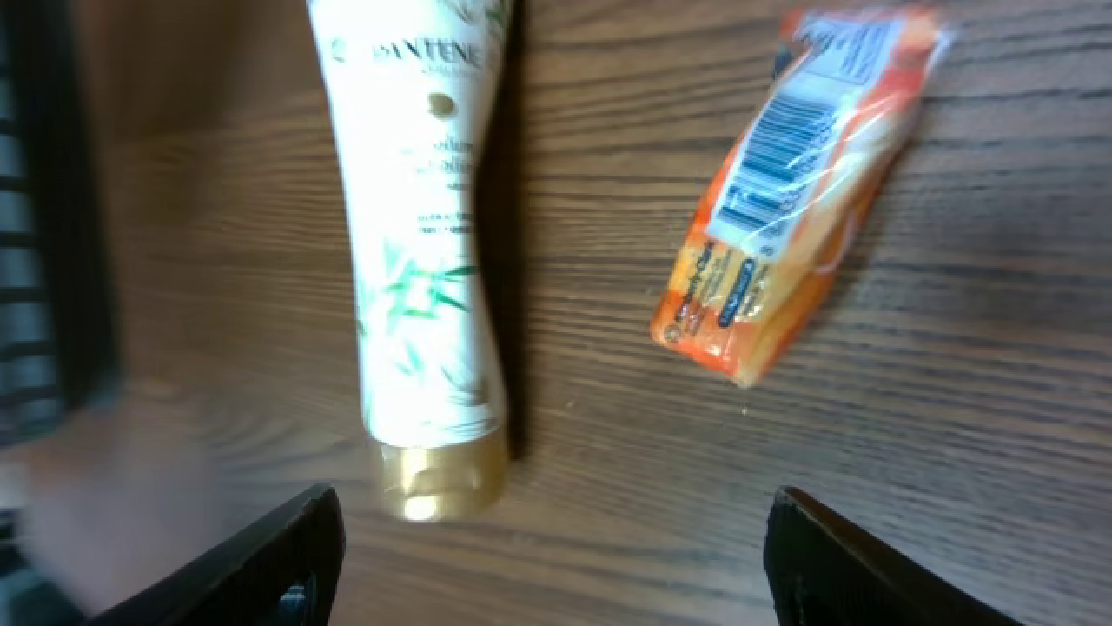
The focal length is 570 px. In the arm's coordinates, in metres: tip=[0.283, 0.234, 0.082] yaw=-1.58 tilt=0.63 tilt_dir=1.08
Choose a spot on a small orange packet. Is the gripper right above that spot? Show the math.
Small orange packet: pixel (786, 202)
Where the gripper would land: (715, 390)
Offset right in the picture ≈ 0.028 m
Offset up in the picture ≈ 0.052 m
Picture right, in the arm's axes = (cos(yaw), sin(yaw)) = (cos(-1.58), sin(-1.58)) = (-0.009, -1.000)
Picture up, in the arm's axes = (-sin(yaw), cos(yaw)) = (1.000, -0.009)
Move = offset right × picture right + offset up × picture up = 0.028 × (-0.009, -1.000) + 0.052 × (1.000, -0.009) = (0.052, -0.028) m
New position = tip + move = (0.283, 0.234) + (0.052, -0.028) = (0.335, 0.206) m
Length of the move = √(0.052² + (-0.028)²) = 0.059 m
Lined up (within 0.02 m)? 0.059 ≥ 0.02, so no
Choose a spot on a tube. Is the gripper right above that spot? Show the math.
Tube: pixel (407, 53)
Where the gripper would land: (715, 390)
Offset right in the picture ≈ -0.079 m
Offset up in the picture ≈ 0.097 m
Picture right, in the arm's axes = (cos(yaw), sin(yaw)) = (cos(-1.58), sin(-1.58)) = (-0.009, -1.000)
Picture up, in the arm's axes = (-sin(yaw), cos(yaw)) = (1.000, -0.009)
Move = offset right × picture right + offset up × picture up = -0.079 × (-0.009, -1.000) + 0.097 × (1.000, -0.009) = (0.098, 0.078) m
New position = tip + move = (0.283, 0.234) + (0.098, 0.078) = (0.381, 0.312) m
Length of the move = √(0.098² + 0.078²) = 0.125 m
Lined up (within 0.02 m)? 0.125 ≥ 0.02, so no
